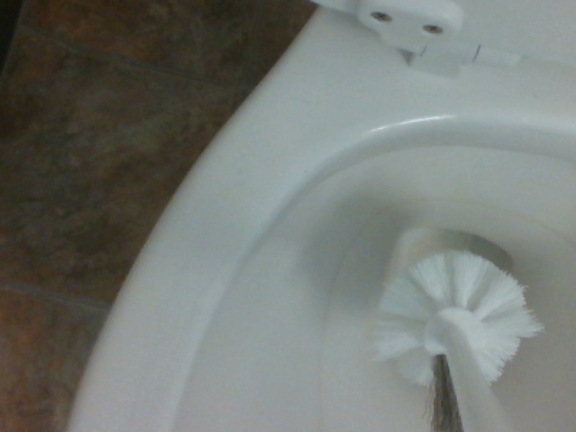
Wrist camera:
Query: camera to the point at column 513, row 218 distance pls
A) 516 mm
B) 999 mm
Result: A
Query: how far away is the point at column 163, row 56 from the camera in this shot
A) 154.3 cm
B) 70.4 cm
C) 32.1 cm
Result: B
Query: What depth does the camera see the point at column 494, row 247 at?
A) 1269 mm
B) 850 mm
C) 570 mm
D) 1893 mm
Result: C
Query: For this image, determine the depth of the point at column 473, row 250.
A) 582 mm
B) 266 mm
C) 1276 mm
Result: A
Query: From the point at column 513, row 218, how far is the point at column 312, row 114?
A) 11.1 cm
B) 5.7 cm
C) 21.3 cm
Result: C
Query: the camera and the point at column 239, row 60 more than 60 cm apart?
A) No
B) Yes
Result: B
